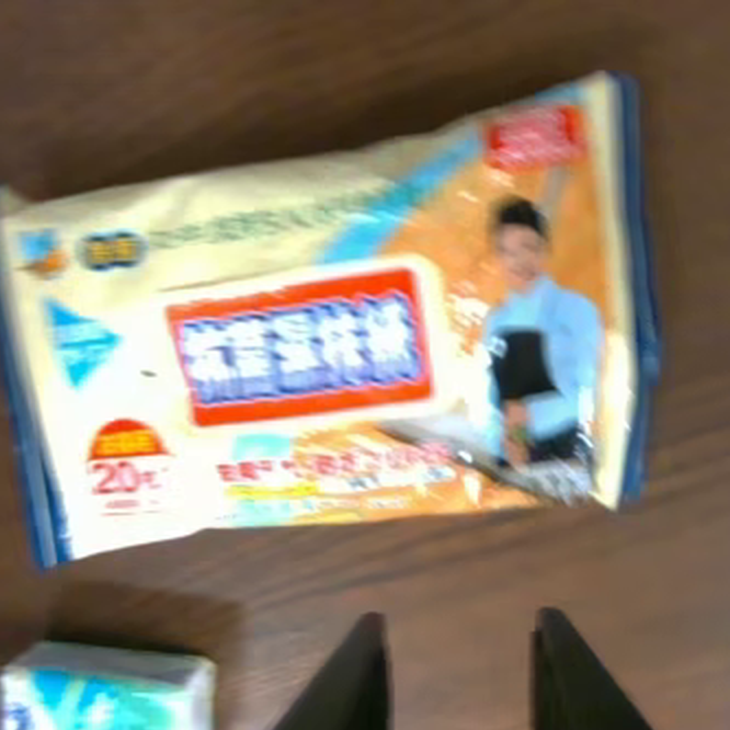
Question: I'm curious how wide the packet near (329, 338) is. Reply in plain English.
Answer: 0.120 meters, roughly.

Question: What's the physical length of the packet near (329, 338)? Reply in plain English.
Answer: Approximately 0.226 meters.

